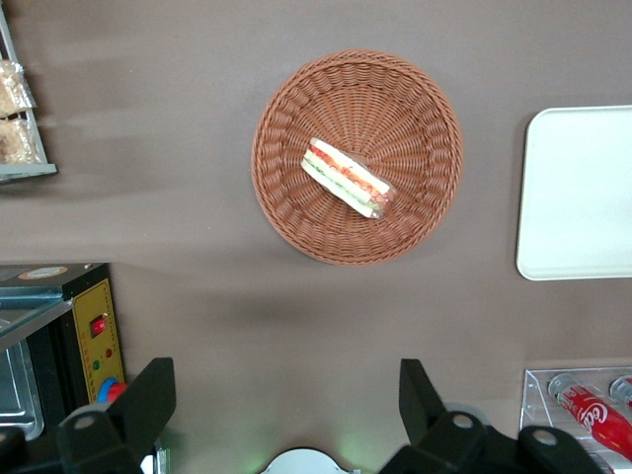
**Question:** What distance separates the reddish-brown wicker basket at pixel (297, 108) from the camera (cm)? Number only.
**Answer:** 54.6

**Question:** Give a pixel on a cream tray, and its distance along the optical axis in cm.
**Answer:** (578, 193), 59.0 cm

